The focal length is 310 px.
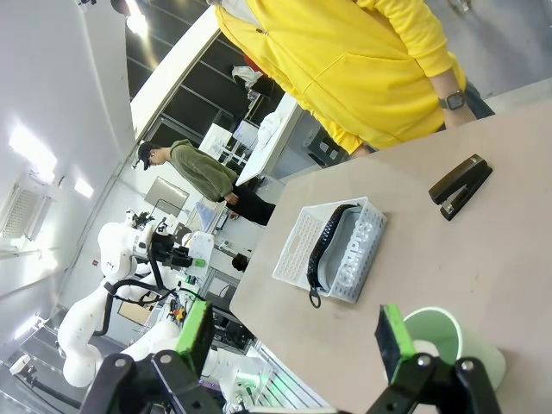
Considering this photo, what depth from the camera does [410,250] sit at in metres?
0.565

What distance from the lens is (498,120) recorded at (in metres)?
0.442

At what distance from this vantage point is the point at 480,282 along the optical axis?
0.377 metres

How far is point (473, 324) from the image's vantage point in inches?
14.06

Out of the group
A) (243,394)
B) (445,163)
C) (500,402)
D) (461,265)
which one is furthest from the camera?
(243,394)

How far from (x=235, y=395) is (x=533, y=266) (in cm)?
99.7

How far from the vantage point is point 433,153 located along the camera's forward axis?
2.007ft

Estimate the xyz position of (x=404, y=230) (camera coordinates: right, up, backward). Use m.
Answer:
(0.277, -0.028, -0.614)

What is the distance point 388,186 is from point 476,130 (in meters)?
0.281

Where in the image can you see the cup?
(444, 346)

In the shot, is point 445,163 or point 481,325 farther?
point 445,163

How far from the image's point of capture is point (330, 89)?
2.295 ft

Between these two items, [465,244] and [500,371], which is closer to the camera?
[500,371]

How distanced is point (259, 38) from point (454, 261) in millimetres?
670

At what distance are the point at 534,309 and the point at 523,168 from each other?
21.5 centimetres

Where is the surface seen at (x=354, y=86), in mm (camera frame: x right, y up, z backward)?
(192, 298, -660)

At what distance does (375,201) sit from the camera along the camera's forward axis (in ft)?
2.529

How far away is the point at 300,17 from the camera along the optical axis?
0.579 m
